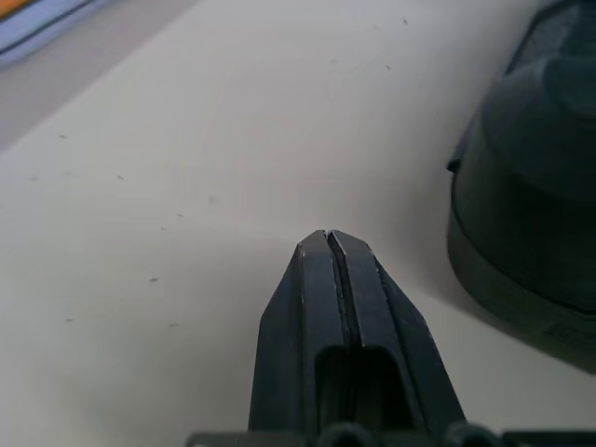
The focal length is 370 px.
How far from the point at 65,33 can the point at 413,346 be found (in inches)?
13.44

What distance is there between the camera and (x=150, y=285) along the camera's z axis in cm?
12.9

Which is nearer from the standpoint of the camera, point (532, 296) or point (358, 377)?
point (358, 377)

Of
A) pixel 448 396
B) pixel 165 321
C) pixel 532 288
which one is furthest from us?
pixel 165 321

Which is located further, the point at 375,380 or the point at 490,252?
the point at 490,252

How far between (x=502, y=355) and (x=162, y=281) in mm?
108

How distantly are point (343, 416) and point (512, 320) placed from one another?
68 mm

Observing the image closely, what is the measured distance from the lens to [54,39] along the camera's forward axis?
0.278 metres

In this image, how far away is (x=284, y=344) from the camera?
0.203 ft

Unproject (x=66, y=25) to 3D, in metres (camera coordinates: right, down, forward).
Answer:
(-0.177, -0.154, 0.280)

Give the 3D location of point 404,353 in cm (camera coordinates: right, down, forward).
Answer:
(1.8, 2.1, 6.1)

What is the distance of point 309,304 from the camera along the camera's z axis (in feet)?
0.214

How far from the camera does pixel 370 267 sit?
0.243 ft

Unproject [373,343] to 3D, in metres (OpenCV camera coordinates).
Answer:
(0.012, 0.019, 0.061)

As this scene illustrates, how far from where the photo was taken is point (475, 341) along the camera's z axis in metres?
0.104

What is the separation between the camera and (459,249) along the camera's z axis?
0.106 metres

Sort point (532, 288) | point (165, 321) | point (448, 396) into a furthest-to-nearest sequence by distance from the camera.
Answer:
point (165, 321) → point (532, 288) → point (448, 396)

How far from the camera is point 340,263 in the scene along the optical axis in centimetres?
7.6

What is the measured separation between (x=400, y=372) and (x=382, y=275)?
0.021 metres

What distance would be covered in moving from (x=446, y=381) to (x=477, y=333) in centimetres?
5.5

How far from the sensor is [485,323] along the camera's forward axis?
4.21 inches

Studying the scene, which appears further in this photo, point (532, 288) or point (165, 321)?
point (165, 321)
